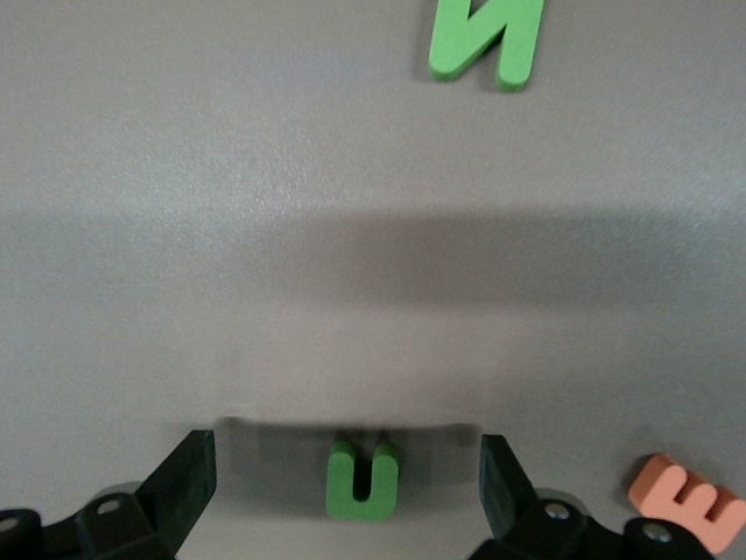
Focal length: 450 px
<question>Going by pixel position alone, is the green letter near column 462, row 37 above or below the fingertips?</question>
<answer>above</answer>
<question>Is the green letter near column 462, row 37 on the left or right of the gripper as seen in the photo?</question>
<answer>right</answer>
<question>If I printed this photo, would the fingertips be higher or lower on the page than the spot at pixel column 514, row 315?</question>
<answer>lower</answer>
